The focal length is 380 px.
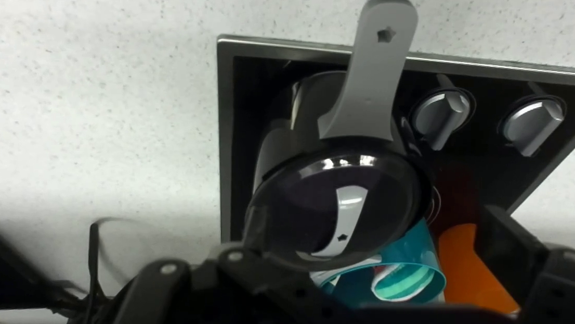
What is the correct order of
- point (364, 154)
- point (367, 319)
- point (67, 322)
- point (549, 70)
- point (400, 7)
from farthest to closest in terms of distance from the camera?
point (67, 322) → point (549, 70) → point (364, 154) → point (400, 7) → point (367, 319)

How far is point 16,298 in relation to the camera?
1.507 feet

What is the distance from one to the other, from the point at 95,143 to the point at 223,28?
15.2cm

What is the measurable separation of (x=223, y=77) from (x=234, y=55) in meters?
0.019

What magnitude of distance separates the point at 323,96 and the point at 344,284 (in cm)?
19.0

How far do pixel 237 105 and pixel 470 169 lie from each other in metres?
0.214

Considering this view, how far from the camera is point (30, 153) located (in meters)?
0.320

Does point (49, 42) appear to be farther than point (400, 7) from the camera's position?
Yes

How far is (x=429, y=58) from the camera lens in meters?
0.255

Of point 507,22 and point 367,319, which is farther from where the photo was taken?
point 507,22

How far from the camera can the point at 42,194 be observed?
1.183ft

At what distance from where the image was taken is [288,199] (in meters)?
0.210

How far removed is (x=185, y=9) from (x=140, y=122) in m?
0.104

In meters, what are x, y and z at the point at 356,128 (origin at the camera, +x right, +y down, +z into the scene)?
(0.036, -0.017, 0.198)

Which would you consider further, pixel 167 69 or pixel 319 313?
pixel 167 69

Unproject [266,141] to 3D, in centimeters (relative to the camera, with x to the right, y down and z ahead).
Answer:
(-1.3, -1.2, 23.4)

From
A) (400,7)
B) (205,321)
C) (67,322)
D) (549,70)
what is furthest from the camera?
(67,322)

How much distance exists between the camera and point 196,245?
0.435 m

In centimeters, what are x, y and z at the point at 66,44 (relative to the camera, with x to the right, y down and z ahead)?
(-14.0, -7.5, 24.8)

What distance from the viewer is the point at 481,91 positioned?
0.275 m

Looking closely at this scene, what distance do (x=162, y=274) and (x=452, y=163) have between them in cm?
29.2

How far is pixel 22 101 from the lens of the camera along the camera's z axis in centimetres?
28.1

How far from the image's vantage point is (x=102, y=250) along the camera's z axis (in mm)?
439
